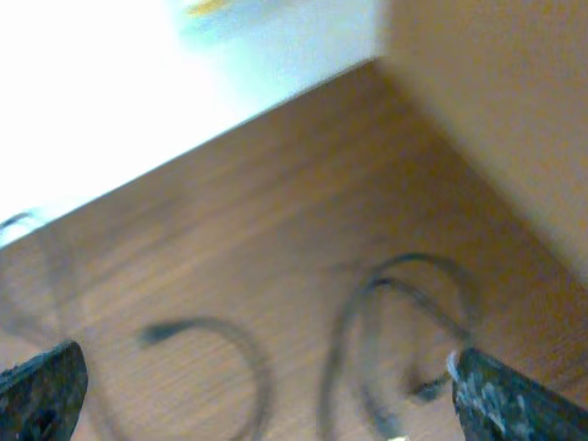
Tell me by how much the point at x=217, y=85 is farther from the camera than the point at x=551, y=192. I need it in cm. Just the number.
6.1

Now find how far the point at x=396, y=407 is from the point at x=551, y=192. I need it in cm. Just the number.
24.2

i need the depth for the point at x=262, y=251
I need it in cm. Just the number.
42.7

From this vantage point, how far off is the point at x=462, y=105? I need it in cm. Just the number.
42.9

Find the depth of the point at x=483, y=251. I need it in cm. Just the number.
40.5

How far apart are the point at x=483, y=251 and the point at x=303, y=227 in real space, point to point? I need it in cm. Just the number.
18.3

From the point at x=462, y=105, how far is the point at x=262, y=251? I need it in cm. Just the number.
26.2

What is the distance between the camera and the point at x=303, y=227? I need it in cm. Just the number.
43.5

